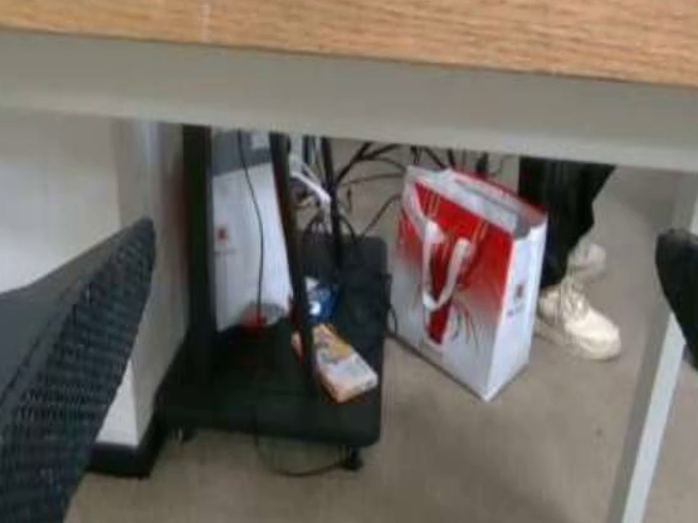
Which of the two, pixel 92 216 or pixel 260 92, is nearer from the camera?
pixel 260 92

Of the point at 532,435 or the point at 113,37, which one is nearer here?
the point at 113,37

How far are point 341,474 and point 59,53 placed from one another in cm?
104.7

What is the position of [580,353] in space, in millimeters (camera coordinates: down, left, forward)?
(168, -563, 1522)

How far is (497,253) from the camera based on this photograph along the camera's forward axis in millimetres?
1329

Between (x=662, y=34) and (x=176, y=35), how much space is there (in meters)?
0.170

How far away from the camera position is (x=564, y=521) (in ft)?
3.777

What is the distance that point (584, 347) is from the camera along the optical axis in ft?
5.115

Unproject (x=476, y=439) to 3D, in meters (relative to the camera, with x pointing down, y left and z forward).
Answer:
(0.276, -0.261, 1.301)

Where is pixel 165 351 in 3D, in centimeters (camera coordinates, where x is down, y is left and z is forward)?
(13.2, 36.7, 123.0)

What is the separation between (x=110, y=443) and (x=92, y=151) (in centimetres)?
42.6

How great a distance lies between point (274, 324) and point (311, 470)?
292 mm

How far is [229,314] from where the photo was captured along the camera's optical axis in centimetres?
133.9

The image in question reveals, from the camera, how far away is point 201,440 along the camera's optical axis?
4.162 feet

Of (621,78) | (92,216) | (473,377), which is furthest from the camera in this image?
(473,377)

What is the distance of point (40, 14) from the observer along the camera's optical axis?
21.8cm

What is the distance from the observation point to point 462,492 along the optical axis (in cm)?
119.3

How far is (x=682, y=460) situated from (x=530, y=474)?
323mm

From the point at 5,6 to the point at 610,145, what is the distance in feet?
0.760

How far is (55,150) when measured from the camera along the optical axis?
0.973 metres

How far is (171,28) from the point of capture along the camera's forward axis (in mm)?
217

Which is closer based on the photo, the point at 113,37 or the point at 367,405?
the point at 113,37

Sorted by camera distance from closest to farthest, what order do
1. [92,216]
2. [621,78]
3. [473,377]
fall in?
[621,78]
[92,216]
[473,377]
